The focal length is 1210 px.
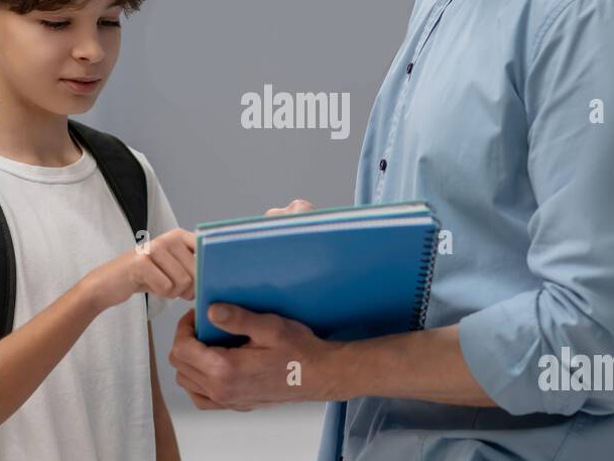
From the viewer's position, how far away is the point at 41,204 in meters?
1.71

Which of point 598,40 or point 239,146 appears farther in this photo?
point 239,146

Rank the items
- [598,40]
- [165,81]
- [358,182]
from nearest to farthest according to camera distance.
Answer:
[598,40] < [358,182] < [165,81]

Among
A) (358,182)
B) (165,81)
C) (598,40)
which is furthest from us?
(165,81)

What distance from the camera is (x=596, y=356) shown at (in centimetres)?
136

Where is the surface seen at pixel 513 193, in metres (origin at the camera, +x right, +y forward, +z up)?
(0.24, 1.43, 0.04)

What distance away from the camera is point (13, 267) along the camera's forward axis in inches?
66.4

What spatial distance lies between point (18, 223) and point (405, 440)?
62 centimetres

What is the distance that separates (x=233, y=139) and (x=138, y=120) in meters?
0.18

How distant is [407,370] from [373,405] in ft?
0.54

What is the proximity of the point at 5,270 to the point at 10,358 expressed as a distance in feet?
0.47

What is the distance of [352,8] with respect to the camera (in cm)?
224

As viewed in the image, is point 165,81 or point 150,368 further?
point 165,81

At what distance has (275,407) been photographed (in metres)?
2.31

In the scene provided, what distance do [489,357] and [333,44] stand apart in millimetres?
997

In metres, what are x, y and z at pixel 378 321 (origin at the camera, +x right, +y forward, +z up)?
(0.09, 1.51, -0.11)

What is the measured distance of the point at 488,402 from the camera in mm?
1474

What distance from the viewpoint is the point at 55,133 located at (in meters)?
1.76

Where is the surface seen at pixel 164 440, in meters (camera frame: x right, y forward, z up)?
(-0.21, 1.82, -0.31)

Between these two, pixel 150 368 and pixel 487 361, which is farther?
pixel 150 368

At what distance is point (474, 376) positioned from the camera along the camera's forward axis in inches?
55.5

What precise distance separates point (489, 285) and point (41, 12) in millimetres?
753

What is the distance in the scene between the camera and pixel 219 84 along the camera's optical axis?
2252mm
